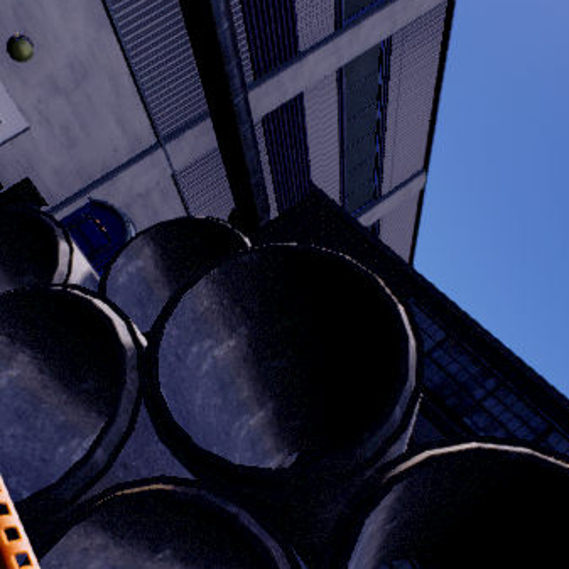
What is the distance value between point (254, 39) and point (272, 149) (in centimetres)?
350

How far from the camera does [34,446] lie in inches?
221

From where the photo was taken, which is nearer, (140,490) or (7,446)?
(140,490)

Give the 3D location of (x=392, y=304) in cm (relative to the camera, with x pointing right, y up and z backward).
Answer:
(76, -16, -396)

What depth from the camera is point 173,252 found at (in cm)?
719

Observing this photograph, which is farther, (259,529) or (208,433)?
(208,433)

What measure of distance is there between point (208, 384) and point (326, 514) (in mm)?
1770

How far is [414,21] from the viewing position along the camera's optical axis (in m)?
17.0

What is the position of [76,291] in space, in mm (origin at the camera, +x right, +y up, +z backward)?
(-1782, -65, -4487)

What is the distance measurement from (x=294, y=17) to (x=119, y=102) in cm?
499

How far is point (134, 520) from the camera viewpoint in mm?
3744

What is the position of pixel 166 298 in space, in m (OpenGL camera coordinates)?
(-1.74, -0.21, -7.75)

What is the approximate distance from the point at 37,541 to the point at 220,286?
7.61 feet

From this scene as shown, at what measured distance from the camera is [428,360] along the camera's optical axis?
11.6 metres

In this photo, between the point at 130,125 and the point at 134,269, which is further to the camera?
the point at 130,125

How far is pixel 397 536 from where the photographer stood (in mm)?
5619

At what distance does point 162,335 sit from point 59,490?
130cm

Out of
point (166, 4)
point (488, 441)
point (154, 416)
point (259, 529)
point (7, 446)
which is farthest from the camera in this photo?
point (166, 4)

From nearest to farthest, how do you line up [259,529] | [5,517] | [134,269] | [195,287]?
[5,517] < [259,529] < [195,287] < [134,269]

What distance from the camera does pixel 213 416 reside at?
546 centimetres

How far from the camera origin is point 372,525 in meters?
3.71

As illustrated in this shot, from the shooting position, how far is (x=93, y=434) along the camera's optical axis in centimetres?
661

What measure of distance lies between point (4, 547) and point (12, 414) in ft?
13.4
